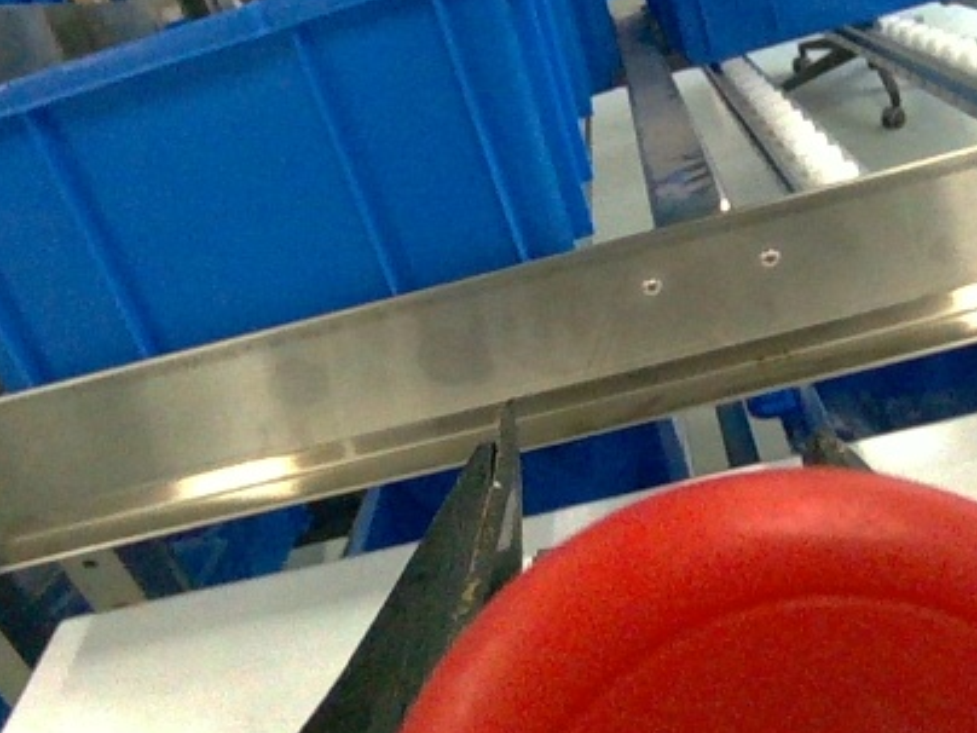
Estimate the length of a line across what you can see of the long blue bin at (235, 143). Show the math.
Physical span ≈ 14.5 cm
Endpoints: (200, 20), (286, 320)
Apparent span = √((286 - 200)² + (320 - 20)²) = 312 px
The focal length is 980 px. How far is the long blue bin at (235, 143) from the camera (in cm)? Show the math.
Depth = focal length · physical span / apparent span = 980 · 14.5 / 312 = 45.5 cm
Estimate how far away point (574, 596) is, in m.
0.064
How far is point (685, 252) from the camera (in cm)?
45.7
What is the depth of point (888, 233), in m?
0.456
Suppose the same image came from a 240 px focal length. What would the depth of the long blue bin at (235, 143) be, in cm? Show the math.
Depth = focal length · physical span / apparent span = 240 · 14.5 / 312 = 11.2 cm
